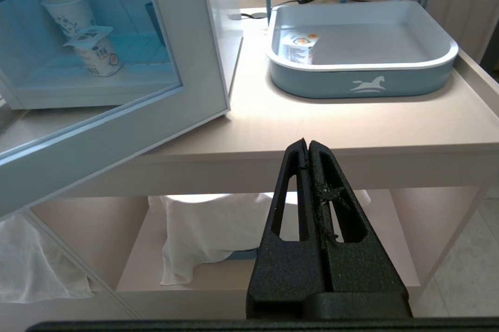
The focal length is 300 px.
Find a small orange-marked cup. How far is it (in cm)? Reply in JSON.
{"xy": [301, 48], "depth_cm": 54.0}
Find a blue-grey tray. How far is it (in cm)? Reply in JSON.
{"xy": [360, 83], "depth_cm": 50.2}
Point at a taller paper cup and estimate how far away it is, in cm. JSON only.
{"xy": [69, 16], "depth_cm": 53.3}
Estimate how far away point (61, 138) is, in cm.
35.7
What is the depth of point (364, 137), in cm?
44.8
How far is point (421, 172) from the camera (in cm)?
47.1
